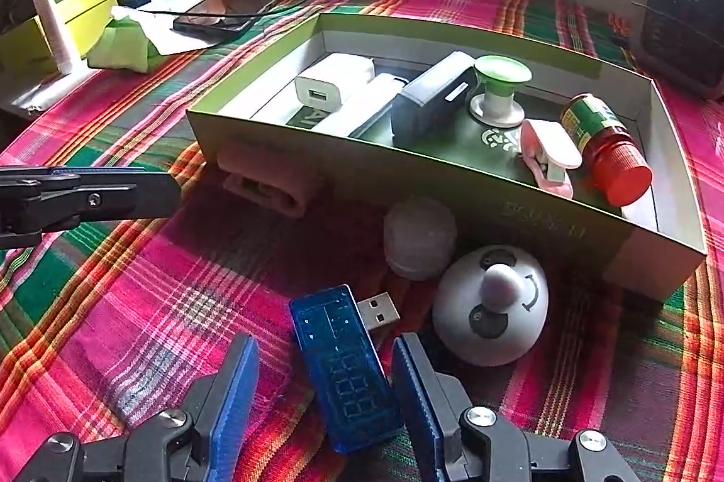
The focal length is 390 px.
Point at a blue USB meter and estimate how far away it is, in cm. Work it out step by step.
Position in the image: (356, 399)
Endpoints: (310, 379), (377, 358)
Size in the image = √((377 - 310)² + (379 - 358)²) = 70 px
Actual size ≈ 2.1 cm
Depth = focal length · actual size / size in the image = 390 · 2.1 / 70 = 11.7 cm
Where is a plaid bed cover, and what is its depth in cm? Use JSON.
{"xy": [88, 331], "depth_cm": 14.7}
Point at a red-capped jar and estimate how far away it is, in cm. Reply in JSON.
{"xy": [619, 169], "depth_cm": 13.3}
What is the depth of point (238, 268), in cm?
15.9
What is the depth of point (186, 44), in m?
0.310
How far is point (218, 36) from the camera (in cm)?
32.8
